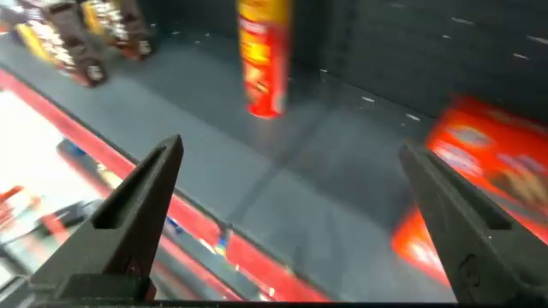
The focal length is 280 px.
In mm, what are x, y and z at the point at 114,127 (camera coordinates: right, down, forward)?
(-255, -42, 442)

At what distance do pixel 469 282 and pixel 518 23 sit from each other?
0.993 feet

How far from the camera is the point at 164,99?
0.479 meters

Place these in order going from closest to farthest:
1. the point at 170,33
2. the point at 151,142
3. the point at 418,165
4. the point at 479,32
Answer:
1. the point at 418,165
2. the point at 479,32
3. the point at 151,142
4. the point at 170,33

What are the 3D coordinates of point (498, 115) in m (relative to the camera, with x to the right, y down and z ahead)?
(0.254, -0.043, 0.318)

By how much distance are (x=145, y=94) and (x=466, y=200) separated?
506 mm

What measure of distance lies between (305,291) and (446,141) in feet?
0.795

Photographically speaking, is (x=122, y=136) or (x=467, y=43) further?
(x=122, y=136)

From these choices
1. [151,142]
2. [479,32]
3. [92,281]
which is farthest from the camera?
[151,142]

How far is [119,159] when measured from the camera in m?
0.413

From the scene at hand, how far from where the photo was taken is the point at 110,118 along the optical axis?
17.81 inches

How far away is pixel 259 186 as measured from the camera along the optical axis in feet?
1.234

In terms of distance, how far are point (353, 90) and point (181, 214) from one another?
0.307 metres

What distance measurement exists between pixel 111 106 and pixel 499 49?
1.765 ft

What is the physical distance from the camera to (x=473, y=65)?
312 mm

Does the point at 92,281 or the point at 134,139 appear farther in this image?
the point at 134,139

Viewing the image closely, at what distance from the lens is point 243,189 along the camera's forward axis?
372 millimetres

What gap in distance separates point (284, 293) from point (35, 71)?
0.604m

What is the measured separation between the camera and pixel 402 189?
37.1 cm

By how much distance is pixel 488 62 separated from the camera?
11.85 inches

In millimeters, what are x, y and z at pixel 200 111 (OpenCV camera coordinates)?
(-122, -69, 462)

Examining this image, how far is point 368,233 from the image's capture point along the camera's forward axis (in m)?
0.334

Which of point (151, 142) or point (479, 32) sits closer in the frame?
point (479, 32)
